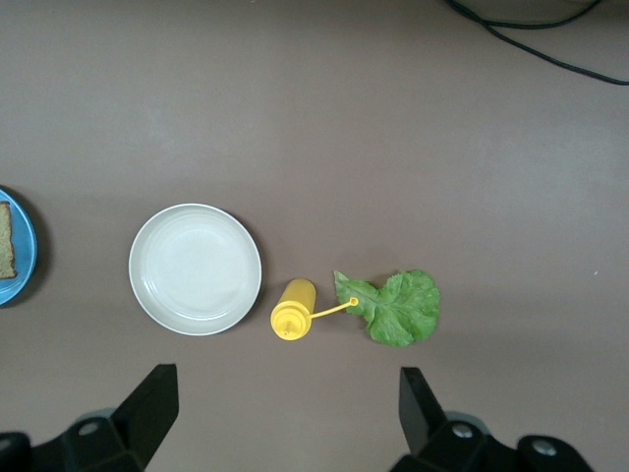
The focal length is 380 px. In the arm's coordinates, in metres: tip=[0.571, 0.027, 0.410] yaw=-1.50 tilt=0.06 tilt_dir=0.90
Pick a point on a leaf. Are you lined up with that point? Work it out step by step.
Leaf: pixel (400, 312)
Spot straight below the gripper: (319, 256)
Error right in the picture ≈ 0.120 m
Error up in the picture ≈ -0.084 m
Picture right, in the arm's axes = (cos(yaw), sin(yaw)) = (cos(-1.50), sin(-1.50)) = (0.071, -0.997)
Picture up, in the arm's axes = (-sin(yaw), cos(yaw)) = (0.997, 0.071)
Move = error right * picture right + error up * picture up = 0.120 * (0.071, -0.997) + (-0.084) * (0.997, 0.071) = (-0.075, -0.126) m
Goal = tip + move = (0.571, 0.027) + (-0.075, -0.126) = (0.496, -0.099) m
Distance to move = sqrt((-0.075)^2 + (-0.126)^2) = 0.147 m
Lined up (within 0.02 m)? 0.147 >= 0.02, so no
